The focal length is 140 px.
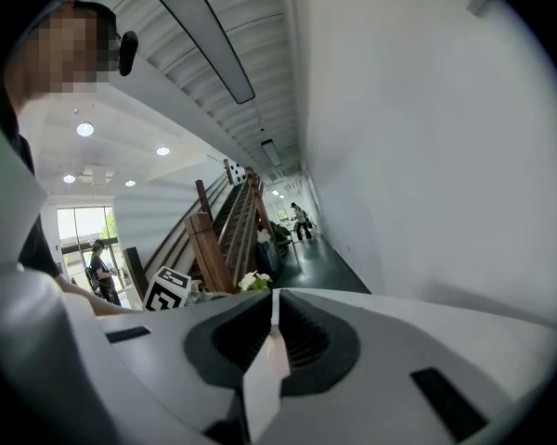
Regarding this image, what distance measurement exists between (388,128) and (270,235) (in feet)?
8.63

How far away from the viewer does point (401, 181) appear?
18.08 inches

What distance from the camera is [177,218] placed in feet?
8.15

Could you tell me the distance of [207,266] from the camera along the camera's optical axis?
105.6cm

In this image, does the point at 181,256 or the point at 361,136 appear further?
the point at 181,256

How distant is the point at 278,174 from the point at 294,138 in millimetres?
1420

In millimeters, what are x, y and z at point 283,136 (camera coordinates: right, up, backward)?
(106, 1791, -2635)

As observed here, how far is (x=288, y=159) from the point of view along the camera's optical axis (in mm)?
3646

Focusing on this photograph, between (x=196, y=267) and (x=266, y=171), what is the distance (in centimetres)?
322.2

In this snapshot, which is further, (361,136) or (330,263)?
(330,263)

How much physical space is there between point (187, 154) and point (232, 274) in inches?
239.04

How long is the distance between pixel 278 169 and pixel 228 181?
233.2cm

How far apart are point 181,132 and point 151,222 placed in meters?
4.56

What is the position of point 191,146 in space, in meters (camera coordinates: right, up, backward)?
(-3.649, 3.162, -4.880)

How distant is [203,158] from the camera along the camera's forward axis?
546.5 cm

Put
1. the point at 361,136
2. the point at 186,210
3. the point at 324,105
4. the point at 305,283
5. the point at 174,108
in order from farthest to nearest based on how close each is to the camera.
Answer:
the point at 186,210
the point at 305,283
the point at 174,108
the point at 324,105
the point at 361,136

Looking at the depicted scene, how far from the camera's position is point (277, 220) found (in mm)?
4266

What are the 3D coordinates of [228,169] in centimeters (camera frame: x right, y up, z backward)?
(-202.9, 217.5, -531.1)

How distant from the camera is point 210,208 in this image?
3505 mm

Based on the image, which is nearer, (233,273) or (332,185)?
(233,273)

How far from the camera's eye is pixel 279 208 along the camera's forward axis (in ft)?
14.06

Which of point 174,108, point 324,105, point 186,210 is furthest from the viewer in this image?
point 186,210

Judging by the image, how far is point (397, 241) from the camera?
1.968 ft
